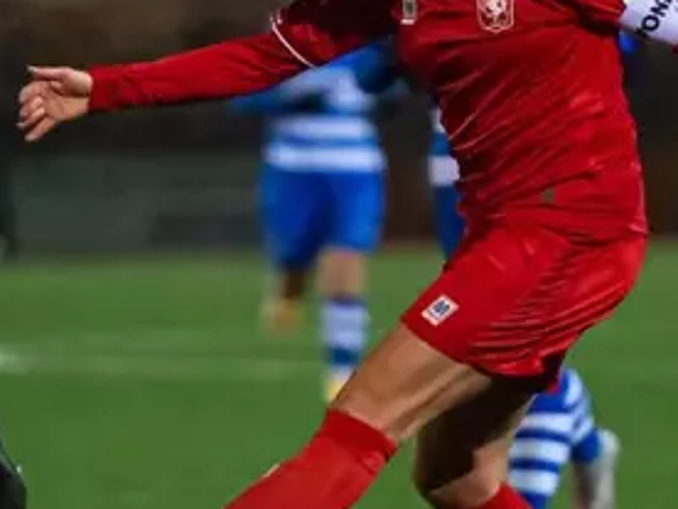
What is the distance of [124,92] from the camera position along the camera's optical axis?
13008 mm

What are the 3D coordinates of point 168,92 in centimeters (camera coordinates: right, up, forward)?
(-34, 32, 1310)

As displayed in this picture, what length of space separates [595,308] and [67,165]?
4357 cm

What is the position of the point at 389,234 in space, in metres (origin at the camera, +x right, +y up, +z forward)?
(0.45, 0.18, 59.22)

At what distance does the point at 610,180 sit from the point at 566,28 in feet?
1.03

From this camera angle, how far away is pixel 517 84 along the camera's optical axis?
12741mm

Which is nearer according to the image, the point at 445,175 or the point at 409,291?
the point at 445,175

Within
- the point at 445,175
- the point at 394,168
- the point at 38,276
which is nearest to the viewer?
the point at 445,175

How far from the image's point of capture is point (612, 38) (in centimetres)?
1298

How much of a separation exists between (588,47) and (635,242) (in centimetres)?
43

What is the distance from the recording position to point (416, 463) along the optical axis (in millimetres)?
13362

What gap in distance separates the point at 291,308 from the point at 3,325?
10.5 ft

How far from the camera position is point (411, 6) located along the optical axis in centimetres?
1281

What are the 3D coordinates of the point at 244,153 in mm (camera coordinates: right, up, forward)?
(-874, 931, 61030)

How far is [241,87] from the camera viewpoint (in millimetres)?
13117

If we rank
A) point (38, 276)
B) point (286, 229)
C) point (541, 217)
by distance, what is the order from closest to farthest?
point (541, 217), point (286, 229), point (38, 276)

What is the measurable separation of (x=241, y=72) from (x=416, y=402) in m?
0.92

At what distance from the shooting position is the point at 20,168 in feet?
185

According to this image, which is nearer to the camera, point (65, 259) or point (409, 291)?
point (409, 291)

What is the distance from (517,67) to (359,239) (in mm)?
19513

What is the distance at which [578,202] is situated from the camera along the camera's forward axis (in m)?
12.8

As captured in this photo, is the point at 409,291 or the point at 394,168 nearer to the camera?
the point at 409,291

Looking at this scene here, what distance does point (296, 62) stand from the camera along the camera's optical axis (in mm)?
13213
